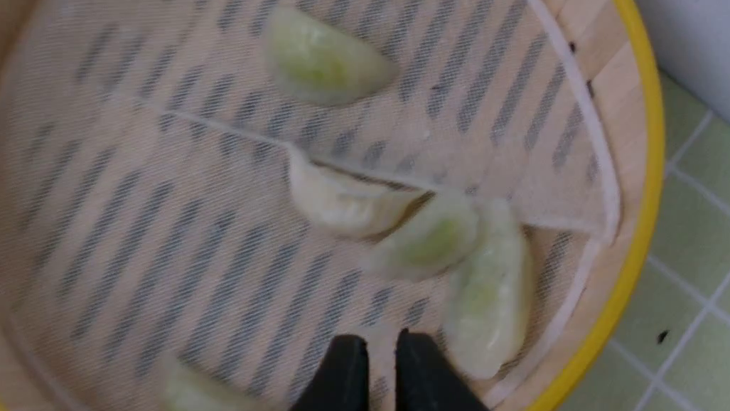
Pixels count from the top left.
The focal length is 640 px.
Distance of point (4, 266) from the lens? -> It's about 9.2 inches away.
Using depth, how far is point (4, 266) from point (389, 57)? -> They're about 6.4 inches apart.
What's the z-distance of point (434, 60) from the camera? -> Estimated at 10.2 inches.
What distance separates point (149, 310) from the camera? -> Estimated at 9.3 inches.
